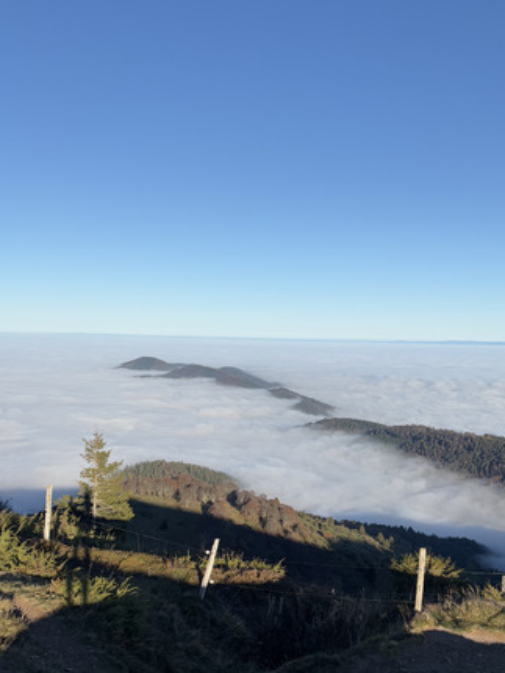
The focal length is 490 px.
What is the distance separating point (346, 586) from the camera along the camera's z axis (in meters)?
59.8

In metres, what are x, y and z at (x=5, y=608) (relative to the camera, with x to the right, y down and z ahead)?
(-5.80, 6.55, 11.40)

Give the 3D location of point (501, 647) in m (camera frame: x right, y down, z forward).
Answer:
(6.01, 7.63, 10.65)

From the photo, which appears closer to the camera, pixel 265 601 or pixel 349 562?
pixel 265 601

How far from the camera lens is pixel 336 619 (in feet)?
46.3

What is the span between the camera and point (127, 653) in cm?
1184

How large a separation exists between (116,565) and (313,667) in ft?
31.3

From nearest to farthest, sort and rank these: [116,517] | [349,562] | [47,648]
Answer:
[47,648]
[116,517]
[349,562]

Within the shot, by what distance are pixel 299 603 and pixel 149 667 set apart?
610 cm

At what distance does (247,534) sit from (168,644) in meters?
66.0

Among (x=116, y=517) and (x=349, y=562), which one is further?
(x=349, y=562)

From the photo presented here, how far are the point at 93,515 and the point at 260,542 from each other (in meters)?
52.5

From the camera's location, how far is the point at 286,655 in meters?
13.6

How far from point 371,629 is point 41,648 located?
8.57 metres

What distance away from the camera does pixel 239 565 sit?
19.7 meters

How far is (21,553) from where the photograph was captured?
51.4 feet

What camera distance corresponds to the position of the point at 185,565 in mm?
18459

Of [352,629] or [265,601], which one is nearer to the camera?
[352,629]

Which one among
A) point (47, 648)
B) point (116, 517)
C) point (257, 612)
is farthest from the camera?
point (116, 517)

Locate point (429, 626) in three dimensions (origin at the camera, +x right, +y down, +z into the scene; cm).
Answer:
(460, 769, 1167)

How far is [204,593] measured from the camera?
16.2 meters

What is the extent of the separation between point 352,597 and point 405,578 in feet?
7.20

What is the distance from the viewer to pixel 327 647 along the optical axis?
12940mm
